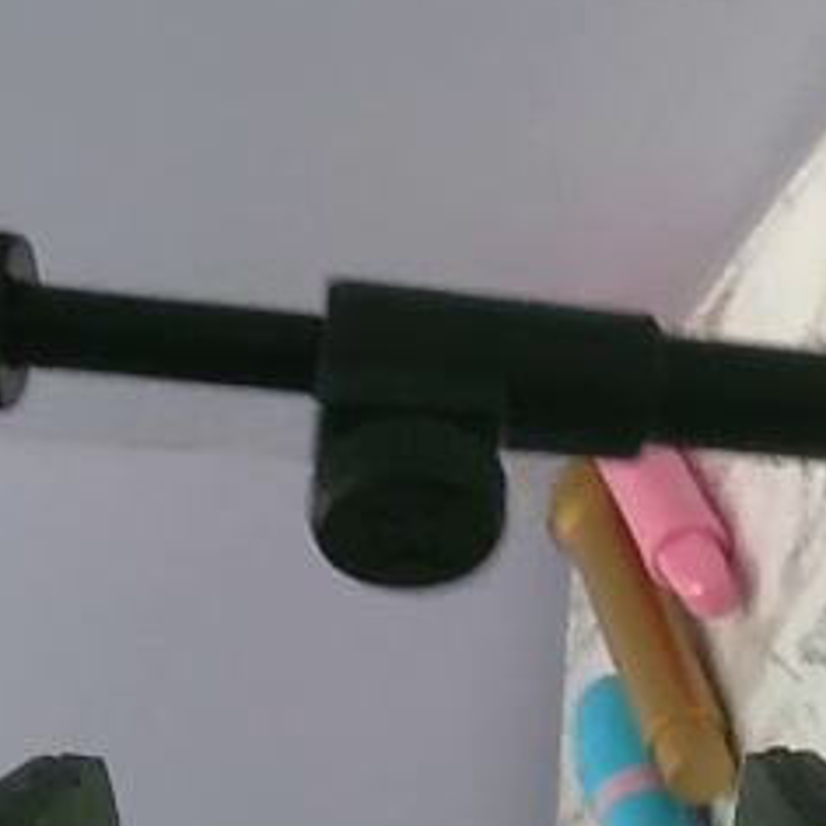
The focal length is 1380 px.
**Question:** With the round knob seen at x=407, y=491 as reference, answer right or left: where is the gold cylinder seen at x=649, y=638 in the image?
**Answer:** right

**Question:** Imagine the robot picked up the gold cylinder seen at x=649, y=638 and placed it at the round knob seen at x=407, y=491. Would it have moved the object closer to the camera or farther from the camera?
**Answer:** closer

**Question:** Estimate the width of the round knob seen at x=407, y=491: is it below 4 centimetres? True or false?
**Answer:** True

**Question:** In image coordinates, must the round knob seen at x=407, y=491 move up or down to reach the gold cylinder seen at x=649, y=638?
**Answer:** down

